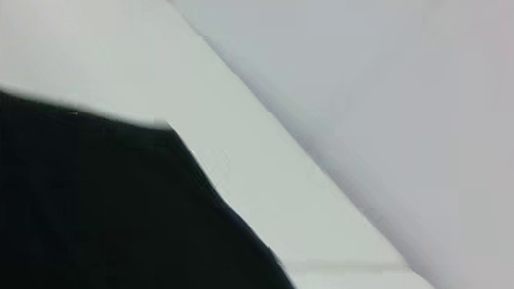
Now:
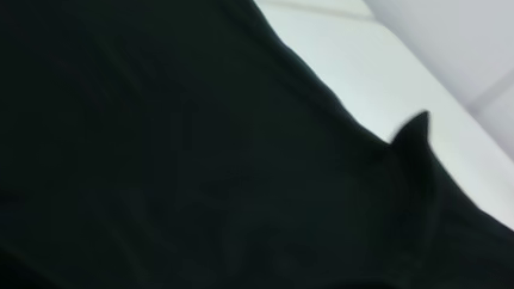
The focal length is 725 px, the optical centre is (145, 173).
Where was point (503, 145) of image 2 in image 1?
out of view
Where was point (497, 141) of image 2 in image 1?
out of view
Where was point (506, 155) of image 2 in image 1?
out of view
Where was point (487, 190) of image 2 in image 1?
out of view
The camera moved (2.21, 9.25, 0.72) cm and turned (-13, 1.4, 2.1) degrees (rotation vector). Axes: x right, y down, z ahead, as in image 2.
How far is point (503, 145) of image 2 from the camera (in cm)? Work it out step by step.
Match in image 1: out of view, so can't triangulate
Depth by eye ≈ 85.7 cm
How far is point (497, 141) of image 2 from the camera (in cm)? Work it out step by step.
Match in image 1: out of view, so can't triangulate
Depth by eye ≈ 86.0 cm
